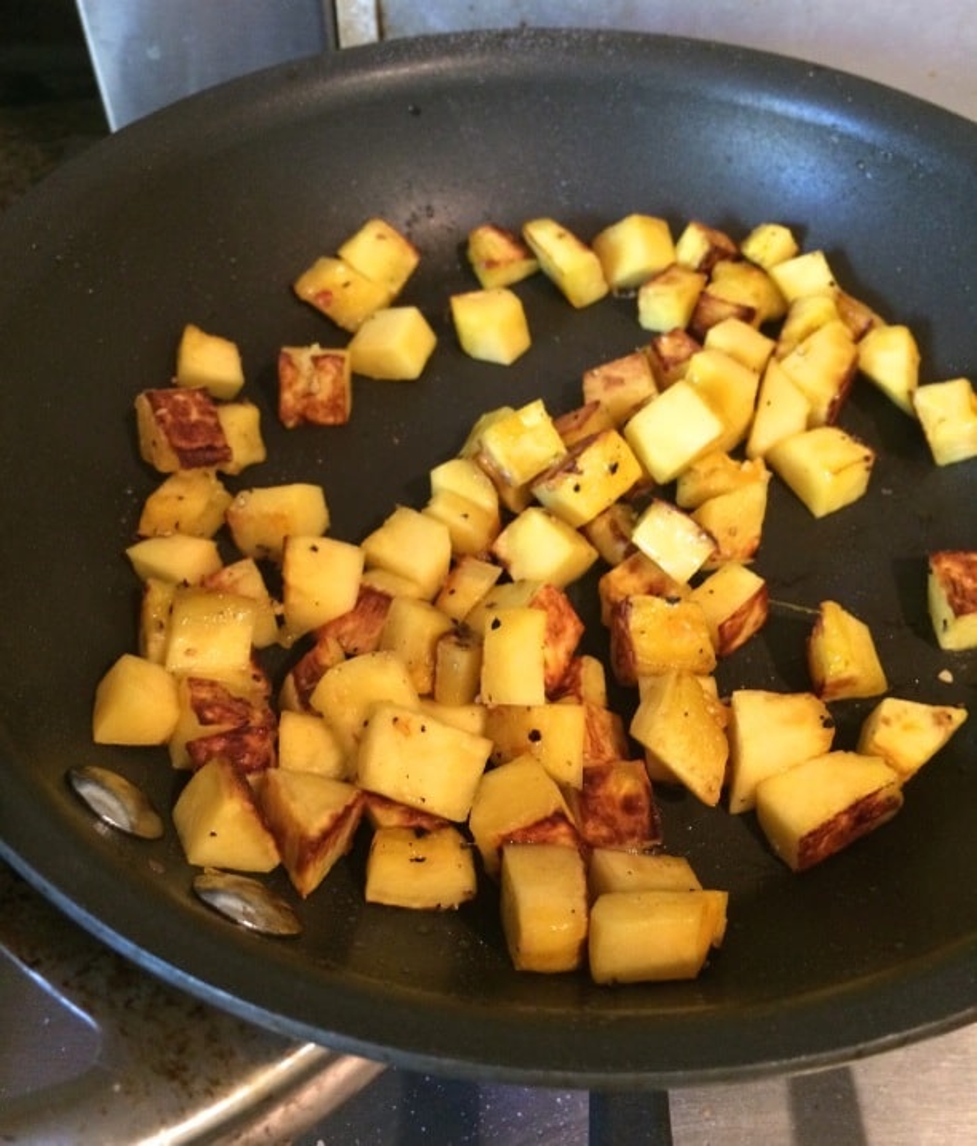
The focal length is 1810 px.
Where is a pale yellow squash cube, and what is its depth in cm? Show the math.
Location: (826, 805)
Endpoints: (763, 832), (897, 774)
Size in pixels = sqrt((897 - 763)**2 + (832 - 774)**2) = 146 px
True size ~ 2.1 cm
Depth = focal length * true size / size in pixels = 1810 * 2.1 / 146 = 26.0 cm
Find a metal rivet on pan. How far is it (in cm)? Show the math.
Location: (246, 902)
Endpoints: (195, 878), (300, 929)
Size in pixels = sqrt((300 - 195)**2 + (929 - 878)**2) = 117 px
True size ~ 1.6 cm
Depth = focal length * true size / size in pixels = 1810 * 1.6 / 117 = 24.8 cm
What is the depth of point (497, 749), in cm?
27.4
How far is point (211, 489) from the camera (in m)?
0.30
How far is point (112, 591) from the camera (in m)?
0.29
